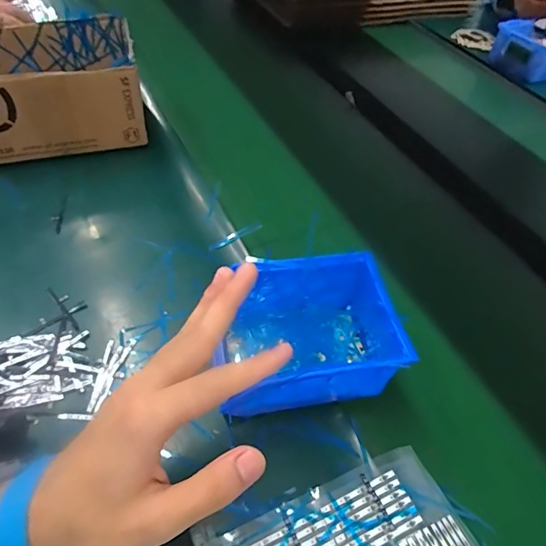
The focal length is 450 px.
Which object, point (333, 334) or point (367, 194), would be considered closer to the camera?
point (333, 334)

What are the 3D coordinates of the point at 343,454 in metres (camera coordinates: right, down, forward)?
(0.053, 0.136, 0.335)

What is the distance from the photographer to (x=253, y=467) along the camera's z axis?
232 mm

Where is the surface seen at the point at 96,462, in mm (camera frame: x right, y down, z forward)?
(-87, 93, 220)

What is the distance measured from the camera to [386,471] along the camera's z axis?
0.327 meters

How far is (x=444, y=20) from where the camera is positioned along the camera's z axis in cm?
104.8

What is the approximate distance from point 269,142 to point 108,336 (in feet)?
1.693

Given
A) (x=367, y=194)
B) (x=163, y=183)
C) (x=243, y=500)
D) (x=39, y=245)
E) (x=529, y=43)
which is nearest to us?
(x=243, y=500)

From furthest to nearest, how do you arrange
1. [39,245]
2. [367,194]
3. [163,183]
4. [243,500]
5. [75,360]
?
[367,194], [163,183], [39,245], [75,360], [243,500]

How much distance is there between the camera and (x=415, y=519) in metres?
0.306

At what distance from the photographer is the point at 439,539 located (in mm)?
299

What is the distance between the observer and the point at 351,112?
2.395 feet

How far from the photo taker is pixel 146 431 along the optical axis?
218mm

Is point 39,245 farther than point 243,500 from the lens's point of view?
Yes

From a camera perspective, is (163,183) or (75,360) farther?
(163,183)

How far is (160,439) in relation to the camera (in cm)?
22.4

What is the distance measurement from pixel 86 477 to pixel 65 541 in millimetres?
35

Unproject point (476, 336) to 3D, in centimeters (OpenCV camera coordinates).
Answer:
(24.7, 7.6, 54.2)

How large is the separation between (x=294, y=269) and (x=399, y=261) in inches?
13.01

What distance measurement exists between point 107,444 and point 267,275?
184 millimetres

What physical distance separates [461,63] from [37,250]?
88.2 cm

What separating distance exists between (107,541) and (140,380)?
7.8cm

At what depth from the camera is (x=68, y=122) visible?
0.512m
